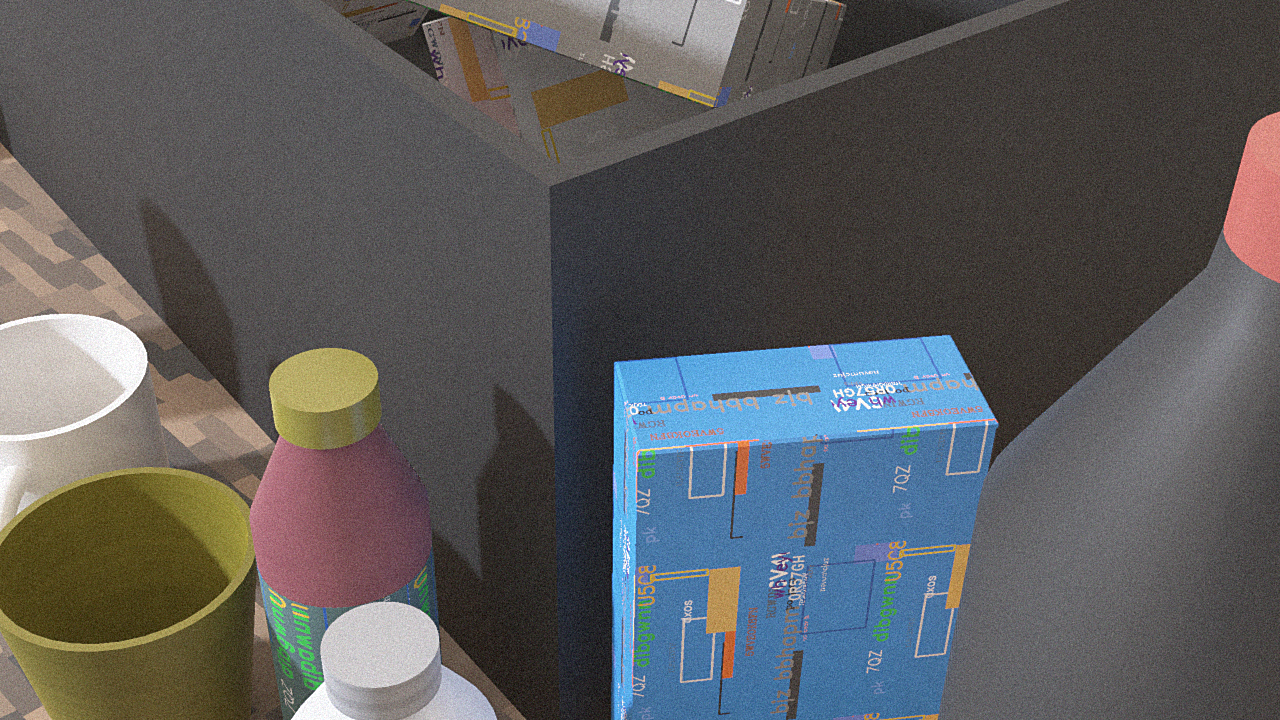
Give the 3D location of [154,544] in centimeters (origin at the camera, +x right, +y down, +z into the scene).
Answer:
(-16.4, 6.2, 53.6)

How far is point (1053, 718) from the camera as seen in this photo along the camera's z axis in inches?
10.53

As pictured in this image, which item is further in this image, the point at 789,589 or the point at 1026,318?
the point at 1026,318

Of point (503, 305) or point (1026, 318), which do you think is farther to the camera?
point (1026, 318)

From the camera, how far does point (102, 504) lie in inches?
20.64

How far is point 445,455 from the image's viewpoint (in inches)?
20.55

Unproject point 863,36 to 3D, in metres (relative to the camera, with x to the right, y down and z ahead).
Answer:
(0.122, -0.176, 0.866)

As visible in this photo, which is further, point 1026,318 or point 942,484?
point 1026,318

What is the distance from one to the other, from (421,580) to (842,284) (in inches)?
6.30

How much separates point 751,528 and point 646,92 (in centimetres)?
41.2

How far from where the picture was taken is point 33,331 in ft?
1.951

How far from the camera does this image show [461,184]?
1.456 feet

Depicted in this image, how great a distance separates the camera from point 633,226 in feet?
1.414

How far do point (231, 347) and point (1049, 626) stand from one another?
473mm

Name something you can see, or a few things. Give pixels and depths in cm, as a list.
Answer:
- bottle (334,514): 44.7 cm

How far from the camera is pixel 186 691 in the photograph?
48.6cm

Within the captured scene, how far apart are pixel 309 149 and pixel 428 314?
0.076 meters

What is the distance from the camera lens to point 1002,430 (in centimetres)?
61.5
